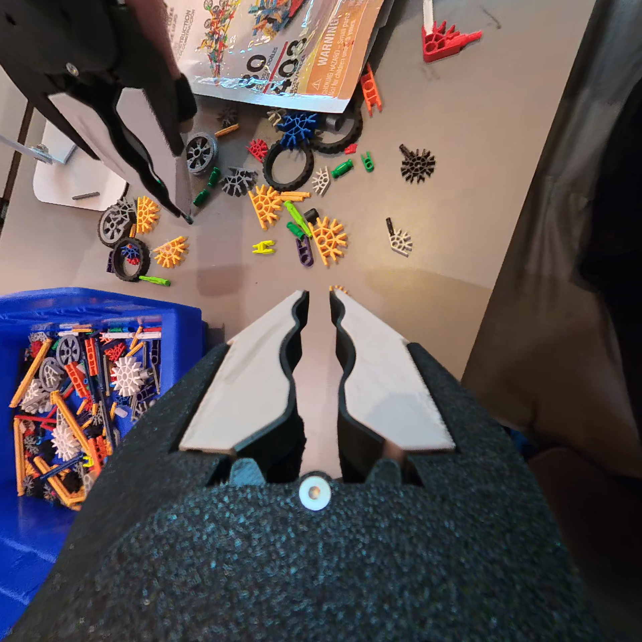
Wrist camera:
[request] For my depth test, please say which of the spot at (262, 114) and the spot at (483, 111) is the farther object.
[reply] The spot at (262, 114)
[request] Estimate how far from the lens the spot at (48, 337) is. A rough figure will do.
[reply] 31 cm
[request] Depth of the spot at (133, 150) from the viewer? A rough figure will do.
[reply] 21 cm
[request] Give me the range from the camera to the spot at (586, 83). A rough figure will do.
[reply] 25 cm
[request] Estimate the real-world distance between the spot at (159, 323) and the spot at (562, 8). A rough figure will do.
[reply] 37 cm
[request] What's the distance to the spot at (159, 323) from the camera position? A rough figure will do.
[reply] 25 cm
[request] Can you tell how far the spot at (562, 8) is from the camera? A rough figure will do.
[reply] 17 cm
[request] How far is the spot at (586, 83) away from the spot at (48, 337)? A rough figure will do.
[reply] 61 cm
